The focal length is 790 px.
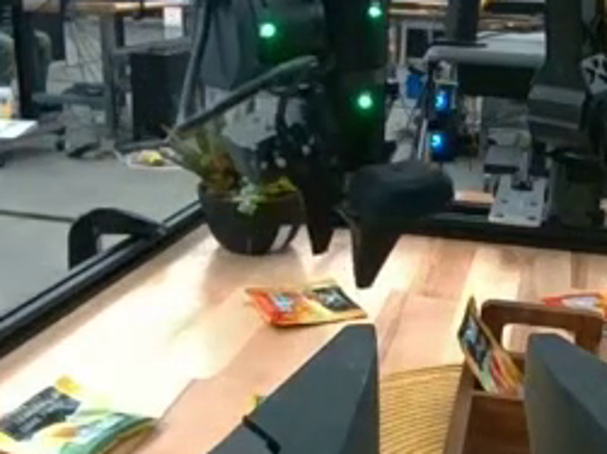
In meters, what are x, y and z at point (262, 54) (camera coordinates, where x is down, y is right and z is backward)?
(-0.099, -0.022, -0.455)

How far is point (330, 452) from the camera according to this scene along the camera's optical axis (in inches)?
2.76

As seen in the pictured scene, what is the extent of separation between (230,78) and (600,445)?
1.383 feet

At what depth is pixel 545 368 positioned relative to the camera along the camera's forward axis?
9.2cm

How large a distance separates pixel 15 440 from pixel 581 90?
20.36 inches

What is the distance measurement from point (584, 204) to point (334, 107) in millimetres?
450

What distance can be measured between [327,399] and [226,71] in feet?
1.35

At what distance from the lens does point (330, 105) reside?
19.02 inches

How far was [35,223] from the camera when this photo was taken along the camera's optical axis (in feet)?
9.07

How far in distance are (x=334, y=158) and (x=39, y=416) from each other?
0.26 meters

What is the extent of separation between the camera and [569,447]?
8.4cm

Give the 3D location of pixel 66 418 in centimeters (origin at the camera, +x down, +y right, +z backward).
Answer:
(12.5, -15.2, -52.8)

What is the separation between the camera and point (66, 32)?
4.44m

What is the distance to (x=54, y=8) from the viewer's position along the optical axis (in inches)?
165.48

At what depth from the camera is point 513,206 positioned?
0.87 m

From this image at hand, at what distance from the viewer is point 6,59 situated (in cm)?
424.9

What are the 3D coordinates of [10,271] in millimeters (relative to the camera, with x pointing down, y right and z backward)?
(132, -855, -2419)
